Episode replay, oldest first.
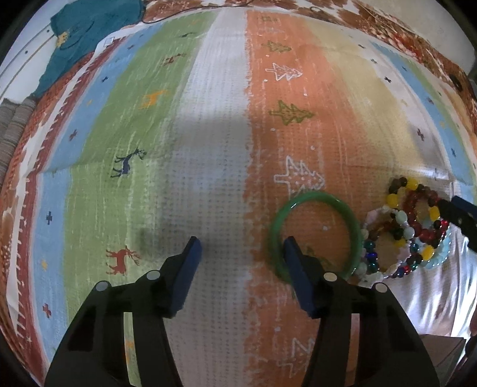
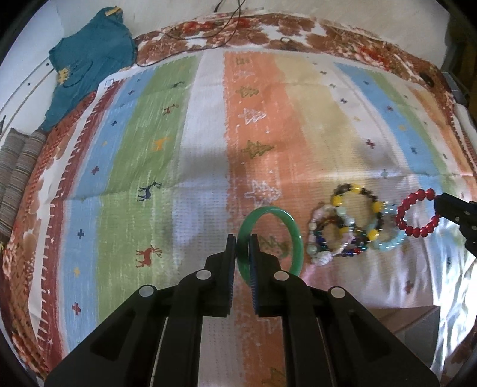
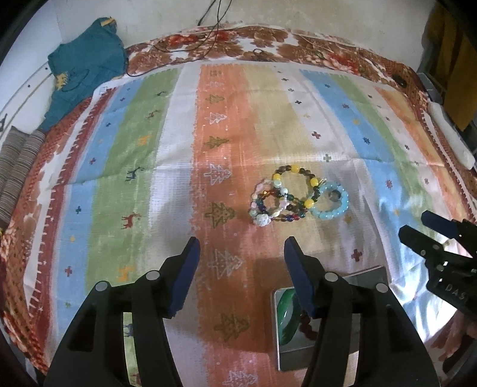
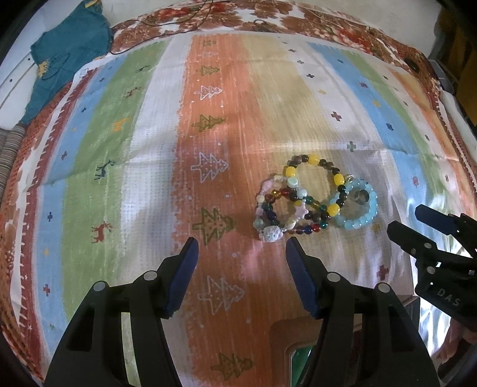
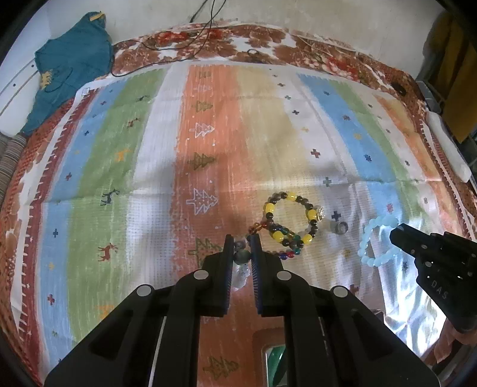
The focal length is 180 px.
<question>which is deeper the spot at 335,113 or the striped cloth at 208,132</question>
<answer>The spot at 335,113.</answer>
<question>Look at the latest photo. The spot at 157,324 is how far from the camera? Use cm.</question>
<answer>5.4 cm.</answer>
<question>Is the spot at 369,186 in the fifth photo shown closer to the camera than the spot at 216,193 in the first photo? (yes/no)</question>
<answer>No.</answer>
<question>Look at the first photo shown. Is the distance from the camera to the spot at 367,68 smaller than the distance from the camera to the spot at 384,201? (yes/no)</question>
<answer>No.</answer>
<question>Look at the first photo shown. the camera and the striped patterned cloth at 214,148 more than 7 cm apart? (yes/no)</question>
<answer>Yes.</answer>
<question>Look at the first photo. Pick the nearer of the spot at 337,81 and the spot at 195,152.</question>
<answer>The spot at 195,152.</answer>
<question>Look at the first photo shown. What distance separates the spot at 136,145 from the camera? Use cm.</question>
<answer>14.2 cm.</answer>
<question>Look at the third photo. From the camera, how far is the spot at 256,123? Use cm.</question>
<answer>33.7 cm.</answer>
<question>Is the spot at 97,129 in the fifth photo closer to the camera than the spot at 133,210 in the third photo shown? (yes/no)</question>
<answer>No.</answer>
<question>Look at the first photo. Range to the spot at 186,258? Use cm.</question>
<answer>9.0 cm.</answer>
